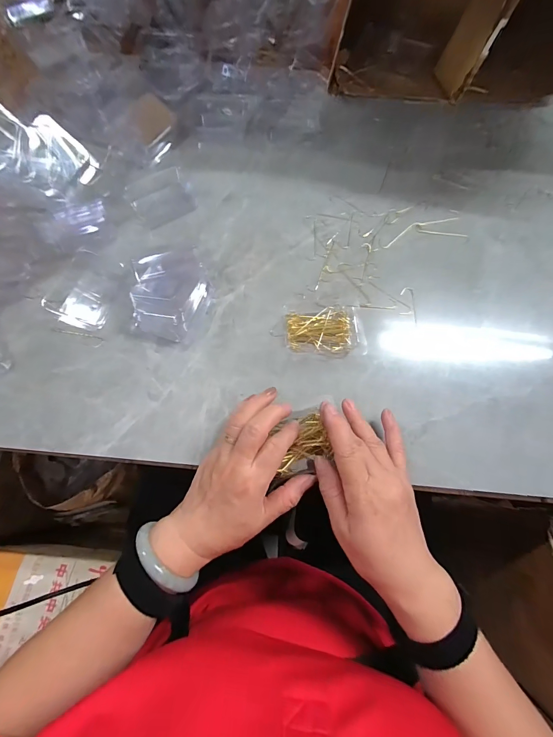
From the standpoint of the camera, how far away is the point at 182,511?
11.47 inches

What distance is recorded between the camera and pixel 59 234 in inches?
14.88

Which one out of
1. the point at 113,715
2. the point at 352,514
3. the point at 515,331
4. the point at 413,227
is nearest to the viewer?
the point at 113,715

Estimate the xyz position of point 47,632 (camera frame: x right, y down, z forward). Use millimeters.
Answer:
(-185, 213, 267)

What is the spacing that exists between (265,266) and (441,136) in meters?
0.340

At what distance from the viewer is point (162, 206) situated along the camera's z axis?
423mm

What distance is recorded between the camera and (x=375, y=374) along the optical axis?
1.160ft

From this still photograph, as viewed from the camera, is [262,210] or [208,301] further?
[262,210]

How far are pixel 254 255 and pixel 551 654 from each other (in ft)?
1.811

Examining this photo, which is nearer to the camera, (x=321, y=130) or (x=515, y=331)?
(x=515, y=331)

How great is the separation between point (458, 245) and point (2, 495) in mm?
879

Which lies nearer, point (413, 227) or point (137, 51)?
point (413, 227)

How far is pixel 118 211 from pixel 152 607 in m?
0.423

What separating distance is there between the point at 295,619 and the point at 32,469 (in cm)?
57.6

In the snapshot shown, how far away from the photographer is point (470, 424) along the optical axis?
0.336 m

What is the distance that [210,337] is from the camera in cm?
36.7

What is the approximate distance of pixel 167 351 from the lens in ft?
1.184

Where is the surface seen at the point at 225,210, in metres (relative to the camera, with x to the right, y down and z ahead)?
(-0.065, -0.204, 0.427)

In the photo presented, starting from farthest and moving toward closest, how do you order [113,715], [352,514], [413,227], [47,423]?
[413,227], [47,423], [352,514], [113,715]

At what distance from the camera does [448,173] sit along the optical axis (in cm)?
45.9

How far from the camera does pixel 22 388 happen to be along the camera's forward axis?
350 mm

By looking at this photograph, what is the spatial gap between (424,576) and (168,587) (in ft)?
0.669

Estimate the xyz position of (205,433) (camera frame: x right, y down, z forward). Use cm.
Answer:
(-7.1, 6.5, 33.2)
